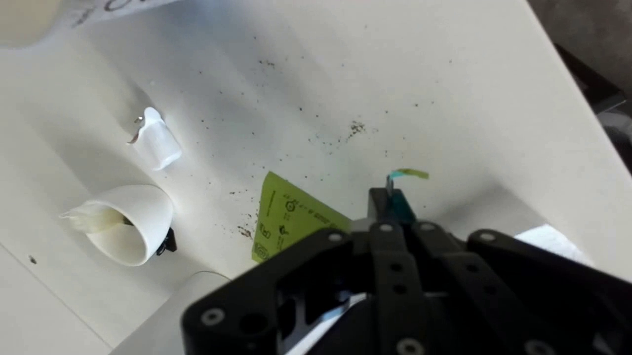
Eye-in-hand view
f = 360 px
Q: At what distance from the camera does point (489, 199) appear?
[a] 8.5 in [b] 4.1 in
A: a
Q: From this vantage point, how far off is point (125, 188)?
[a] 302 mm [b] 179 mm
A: a
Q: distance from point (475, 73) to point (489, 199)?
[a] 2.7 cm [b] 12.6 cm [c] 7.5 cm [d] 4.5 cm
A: c
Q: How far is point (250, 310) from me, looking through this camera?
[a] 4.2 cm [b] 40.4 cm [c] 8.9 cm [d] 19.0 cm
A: c
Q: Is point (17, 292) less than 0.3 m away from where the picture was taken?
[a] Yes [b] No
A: b
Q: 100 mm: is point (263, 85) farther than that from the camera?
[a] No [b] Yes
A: b
